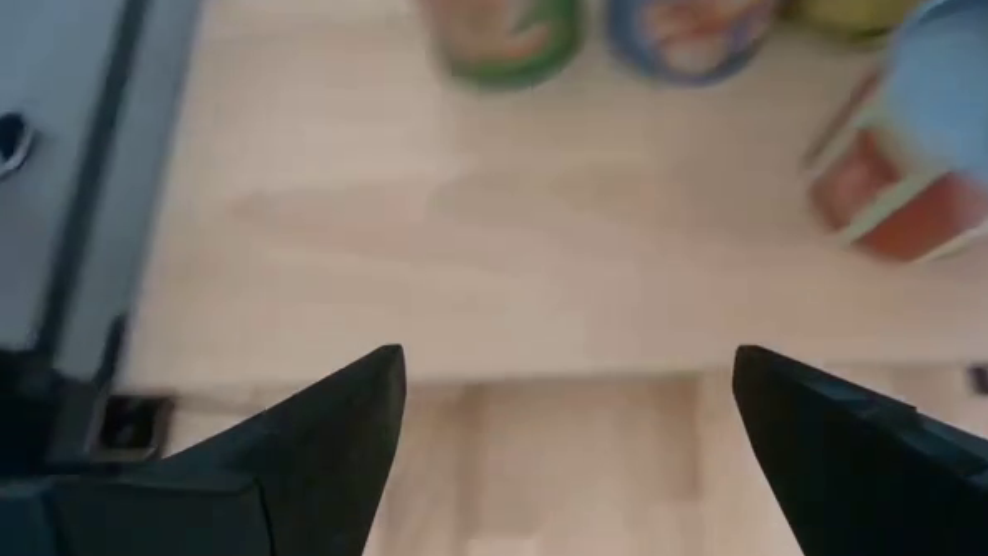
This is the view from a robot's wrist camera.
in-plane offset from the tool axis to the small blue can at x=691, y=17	right: 4.4 cm, up: 7.3 cm
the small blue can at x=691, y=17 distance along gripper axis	10.1 cm
